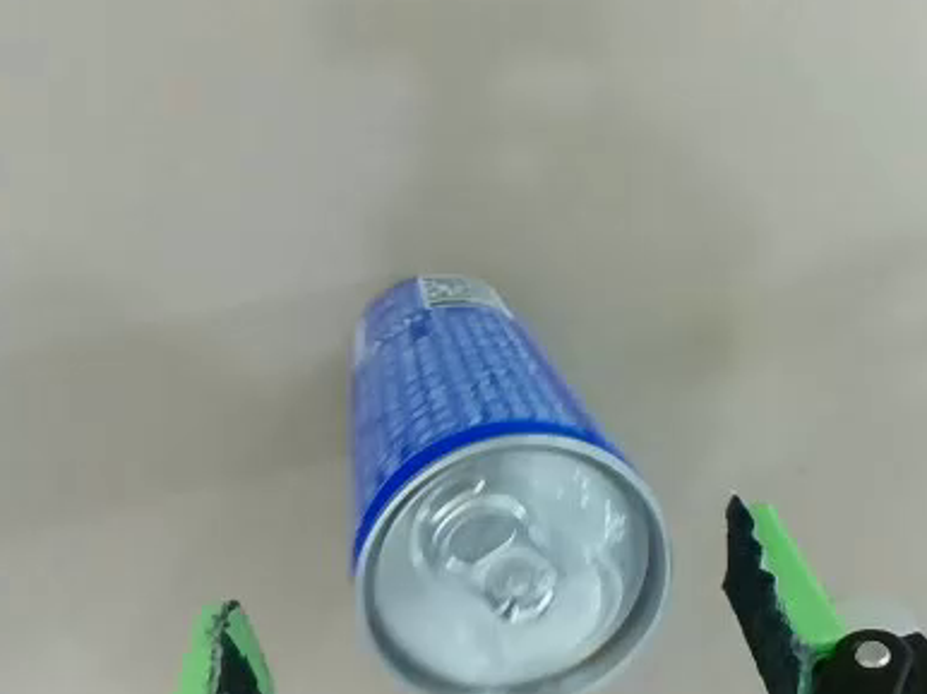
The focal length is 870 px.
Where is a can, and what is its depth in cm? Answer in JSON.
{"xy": [512, 541], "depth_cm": 13.4}
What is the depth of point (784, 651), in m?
0.12
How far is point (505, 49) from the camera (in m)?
0.24
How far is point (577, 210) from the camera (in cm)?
25.9
